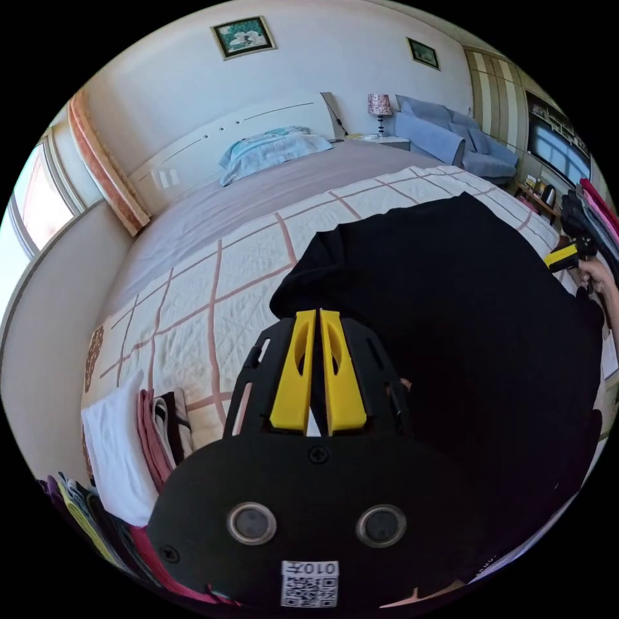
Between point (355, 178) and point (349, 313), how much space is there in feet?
1.903

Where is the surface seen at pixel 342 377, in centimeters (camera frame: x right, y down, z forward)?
(1.5, 3.0, 7.7)

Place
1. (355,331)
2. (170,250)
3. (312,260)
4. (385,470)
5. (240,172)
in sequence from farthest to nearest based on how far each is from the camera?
1. (240,172)
2. (170,250)
3. (312,260)
4. (355,331)
5. (385,470)

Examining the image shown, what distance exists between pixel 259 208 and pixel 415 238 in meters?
0.494

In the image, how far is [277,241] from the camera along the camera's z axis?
1.302 feet

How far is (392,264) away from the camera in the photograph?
277mm

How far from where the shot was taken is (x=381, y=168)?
0.588 metres

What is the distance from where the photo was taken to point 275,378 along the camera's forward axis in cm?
7.5

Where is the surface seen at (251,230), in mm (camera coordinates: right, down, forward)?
(-156, -215, 458)

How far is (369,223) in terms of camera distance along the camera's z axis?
35.2 cm

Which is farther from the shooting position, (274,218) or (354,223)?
(274,218)

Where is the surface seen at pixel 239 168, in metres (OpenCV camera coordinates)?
(-0.465, -0.939, 0.956)

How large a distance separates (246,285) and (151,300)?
34.9 centimetres

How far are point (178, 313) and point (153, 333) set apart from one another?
0.292ft

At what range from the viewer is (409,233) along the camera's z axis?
30.4 cm

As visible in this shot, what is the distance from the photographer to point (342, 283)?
0.278 metres

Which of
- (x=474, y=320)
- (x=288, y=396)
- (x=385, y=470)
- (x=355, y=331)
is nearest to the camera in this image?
(x=385, y=470)

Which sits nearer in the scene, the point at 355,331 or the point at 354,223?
the point at 355,331

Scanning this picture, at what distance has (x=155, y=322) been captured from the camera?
356 mm

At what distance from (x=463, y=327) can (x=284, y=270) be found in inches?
12.10

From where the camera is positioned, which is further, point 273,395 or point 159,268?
point 159,268

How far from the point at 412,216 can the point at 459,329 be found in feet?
0.873

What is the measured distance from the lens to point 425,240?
28.7cm
